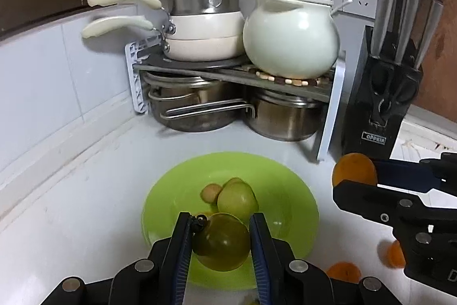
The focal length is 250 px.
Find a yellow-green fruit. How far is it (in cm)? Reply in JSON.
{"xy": [235, 200], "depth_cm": 27.7}
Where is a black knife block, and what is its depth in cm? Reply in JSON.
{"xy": [385, 87], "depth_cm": 27.3}
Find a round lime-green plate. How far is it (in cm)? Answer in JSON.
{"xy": [287, 204], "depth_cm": 31.5}
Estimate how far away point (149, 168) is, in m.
0.392
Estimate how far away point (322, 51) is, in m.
0.303
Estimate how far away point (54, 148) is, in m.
0.368
